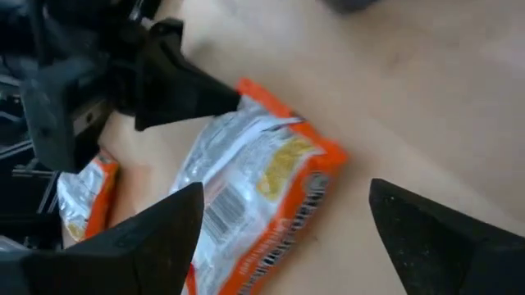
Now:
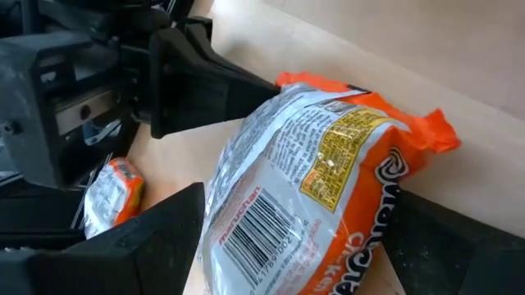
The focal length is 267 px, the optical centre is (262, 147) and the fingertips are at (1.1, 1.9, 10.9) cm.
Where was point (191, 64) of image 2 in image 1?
[167, 74]
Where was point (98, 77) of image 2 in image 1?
[93, 84]
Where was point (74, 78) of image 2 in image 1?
[77, 89]
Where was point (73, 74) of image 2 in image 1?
[77, 86]
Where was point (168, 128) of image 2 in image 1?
[148, 122]
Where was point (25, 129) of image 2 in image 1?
[50, 135]
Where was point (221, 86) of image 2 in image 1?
[191, 89]
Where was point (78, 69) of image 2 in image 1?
[80, 81]
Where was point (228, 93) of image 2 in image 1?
[198, 98]
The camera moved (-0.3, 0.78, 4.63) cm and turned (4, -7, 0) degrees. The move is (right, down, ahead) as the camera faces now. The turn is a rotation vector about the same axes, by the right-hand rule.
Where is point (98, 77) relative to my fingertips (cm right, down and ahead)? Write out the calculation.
In image 1: (93, 84)
Lens distortion: small
With the camera's turn undone = (93, 84) rotated by (-4, 7, 0) degrees = (137, 107)
Disparity in x = 137 − 98 = 39 px
Pixels from centre = 137 − 262 = -125 px
Depth = (focal length × move right − pixels from centre × move ahead) / disparity = (267 × (-0.3) − (-125) × 4.63) / 39 = (-80.1 − (-578.75)) / 39 = 498.65 / 39 = 12.8 cm
Right of the camera = (x − centre x) × depth / focal length = (98 − 262) × 12.8 / 267 = -7.9 cm
Down from the camera = (y − centre y) × depth / focal length = (77 − 147) × 12.8 / 267 = -3.4 cm
From the fingertips = (right, down, depth) − fingertips = (-7.9, -3.4, 12.8) − (1.1, 1.9, 10.9) = (-9.0, -5.3, 1.9) cm
Would closing now pinch that exact spot? no
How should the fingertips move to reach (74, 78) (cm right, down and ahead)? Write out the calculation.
In image 1: (77, 89)
Lens distortion: small
With the camera's turn undone = (77, 89) rotated by (-4, 7, 0) degrees = (124, 112)
Disparity in x = 124 − 74 = 50 px
Pixels from centre = 124 − 262 = -138 px
Depth = (focal length × move right − pixels from centre × move ahead) / disparity = (267 × (-0.3) − (-138) × 4.63) / 50 = (-80.1 − (-638.94)) / 50 = 558.84 / 50 = 11.2 cm
Right of the camera ≈ -8.0 cm
Down from the camera ≈ -3.0 cm
From the fingertips = (right, down, depth) − fingertips = (-8.0, -3.0, 11.2) − (1.1, 1.9, 10.9) = (-9.1, -4.9, 0.3) cm
Would closing now pinch that exact spot? no
